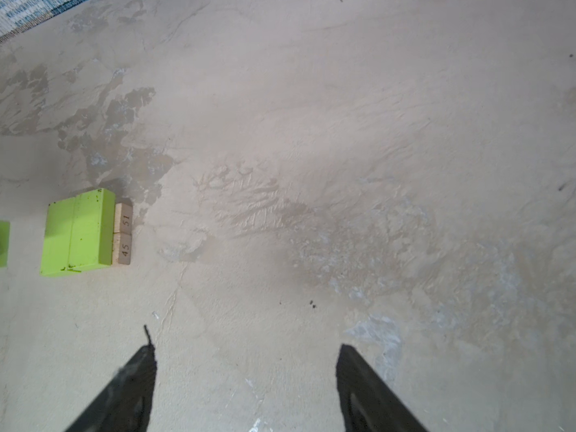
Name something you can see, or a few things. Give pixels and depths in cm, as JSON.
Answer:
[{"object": "tower", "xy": [78, 231], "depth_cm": 20.3}]

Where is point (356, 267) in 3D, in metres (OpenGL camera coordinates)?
(0.044, -0.032, -0.195)

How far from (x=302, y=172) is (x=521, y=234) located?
0.136 meters

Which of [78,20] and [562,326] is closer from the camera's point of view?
[562,326]

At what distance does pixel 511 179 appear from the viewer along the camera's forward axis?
19.5 cm

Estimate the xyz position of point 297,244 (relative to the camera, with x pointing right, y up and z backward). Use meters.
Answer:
(0.005, -0.019, -0.204)

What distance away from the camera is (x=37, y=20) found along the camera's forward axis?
360mm

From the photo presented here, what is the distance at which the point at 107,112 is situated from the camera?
0.884 ft

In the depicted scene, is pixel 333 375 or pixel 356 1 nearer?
pixel 333 375

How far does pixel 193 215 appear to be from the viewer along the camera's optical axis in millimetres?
223

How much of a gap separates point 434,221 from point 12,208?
401 millimetres

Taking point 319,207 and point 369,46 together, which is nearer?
point 319,207

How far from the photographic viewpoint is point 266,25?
261mm

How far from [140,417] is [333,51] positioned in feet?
0.860

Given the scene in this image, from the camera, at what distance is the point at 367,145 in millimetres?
215

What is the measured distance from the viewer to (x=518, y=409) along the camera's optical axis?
16.7 centimetres

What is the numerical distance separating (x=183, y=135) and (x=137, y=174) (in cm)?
5.6

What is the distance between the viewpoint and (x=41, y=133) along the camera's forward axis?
0.281 meters
